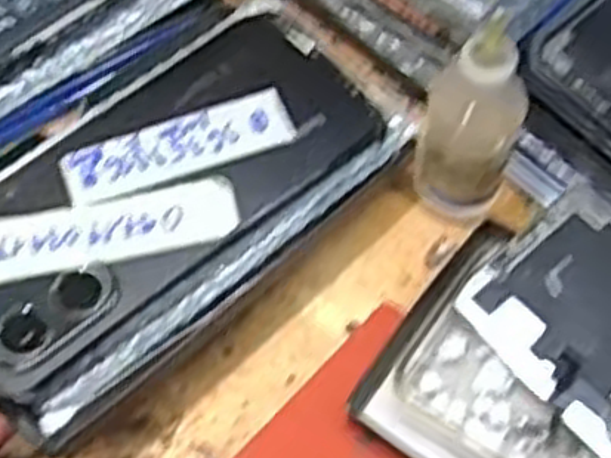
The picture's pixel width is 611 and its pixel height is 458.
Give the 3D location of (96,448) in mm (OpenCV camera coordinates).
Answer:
(-73, 77, 379)

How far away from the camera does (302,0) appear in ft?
1.515

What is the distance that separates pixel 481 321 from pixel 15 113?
0.200 metres

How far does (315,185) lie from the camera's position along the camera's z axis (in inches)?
15.13

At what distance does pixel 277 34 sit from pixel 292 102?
0.115 feet

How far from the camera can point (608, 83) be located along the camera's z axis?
403mm

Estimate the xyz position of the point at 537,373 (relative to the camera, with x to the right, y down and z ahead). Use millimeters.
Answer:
(83, 52, 372)

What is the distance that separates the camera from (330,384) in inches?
15.07

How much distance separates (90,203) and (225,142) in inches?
2.06

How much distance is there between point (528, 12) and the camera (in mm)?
407

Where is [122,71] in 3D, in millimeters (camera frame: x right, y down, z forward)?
(-75, -65, 435)

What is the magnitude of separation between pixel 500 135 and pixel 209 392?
142mm

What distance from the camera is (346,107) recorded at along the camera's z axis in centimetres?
39.0

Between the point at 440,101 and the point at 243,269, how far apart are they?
9.3 centimetres

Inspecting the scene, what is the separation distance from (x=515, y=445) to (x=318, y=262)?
0.105 metres

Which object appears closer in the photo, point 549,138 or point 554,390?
point 554,390

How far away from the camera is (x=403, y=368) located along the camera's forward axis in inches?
14.84

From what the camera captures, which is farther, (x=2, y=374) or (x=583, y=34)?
(x=583, y=34)

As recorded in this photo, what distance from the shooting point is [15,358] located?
0.353 m

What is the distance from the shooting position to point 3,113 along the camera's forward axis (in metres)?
0.421

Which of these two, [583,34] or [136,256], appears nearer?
[136,256]
